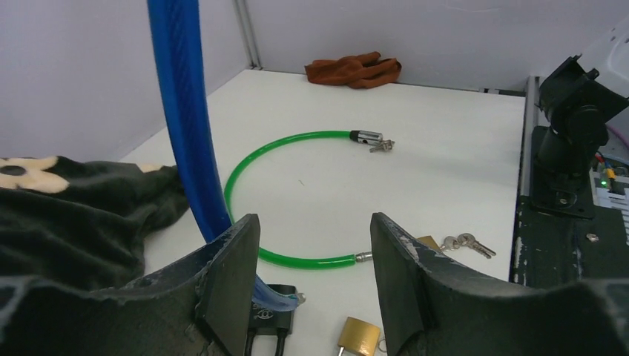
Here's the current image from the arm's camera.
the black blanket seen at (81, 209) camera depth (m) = 0.35
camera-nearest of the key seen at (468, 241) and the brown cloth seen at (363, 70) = key
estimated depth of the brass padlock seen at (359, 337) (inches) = 13
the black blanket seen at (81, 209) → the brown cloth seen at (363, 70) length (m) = 0.59
